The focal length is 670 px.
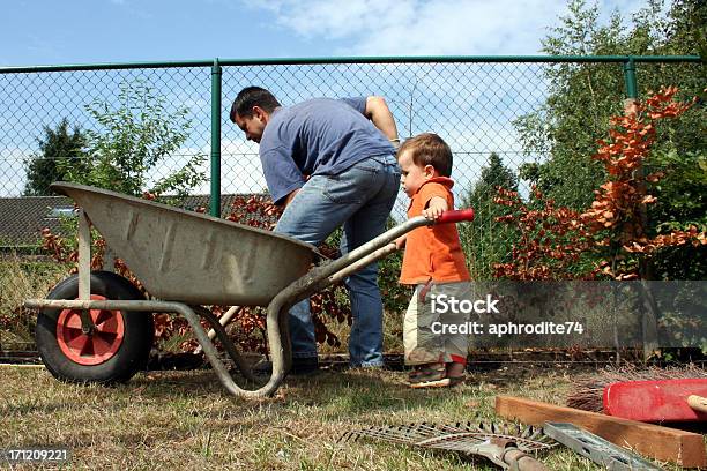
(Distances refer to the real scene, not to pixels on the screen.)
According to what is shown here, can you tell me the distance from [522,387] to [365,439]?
55.7 inches

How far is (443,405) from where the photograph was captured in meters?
2.49

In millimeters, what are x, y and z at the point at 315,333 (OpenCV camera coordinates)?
(-217, 564, 3861)

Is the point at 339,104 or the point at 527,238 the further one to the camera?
the point at 527,238

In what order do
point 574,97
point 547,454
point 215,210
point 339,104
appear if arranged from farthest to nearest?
1. point 574,97
2. point 215,210
3. point 339,104
4. point 547,454

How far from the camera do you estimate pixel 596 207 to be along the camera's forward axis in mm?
3676

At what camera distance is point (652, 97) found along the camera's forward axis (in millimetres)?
3746

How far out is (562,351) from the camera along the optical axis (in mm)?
4059

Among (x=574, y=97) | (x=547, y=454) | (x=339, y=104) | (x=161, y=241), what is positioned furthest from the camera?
(x=574, y=97)

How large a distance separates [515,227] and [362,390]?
178 cm

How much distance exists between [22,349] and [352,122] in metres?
2.61

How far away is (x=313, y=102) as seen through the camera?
3.11m

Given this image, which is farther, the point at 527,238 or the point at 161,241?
the point at 527,238

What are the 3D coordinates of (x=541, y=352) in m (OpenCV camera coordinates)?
(1.15, 0.72, 4.07)

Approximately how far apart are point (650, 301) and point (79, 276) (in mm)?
2919

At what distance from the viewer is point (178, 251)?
8.29 feet

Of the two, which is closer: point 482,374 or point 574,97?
point 482,374

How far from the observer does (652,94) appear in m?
3.82

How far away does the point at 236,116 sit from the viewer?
10.5ft

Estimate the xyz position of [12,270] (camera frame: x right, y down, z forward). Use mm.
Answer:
(-2336, 241, 4570)

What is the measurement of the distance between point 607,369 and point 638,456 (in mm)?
1721

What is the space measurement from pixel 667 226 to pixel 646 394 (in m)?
1.99

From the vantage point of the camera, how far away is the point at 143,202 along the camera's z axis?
97.0 inches
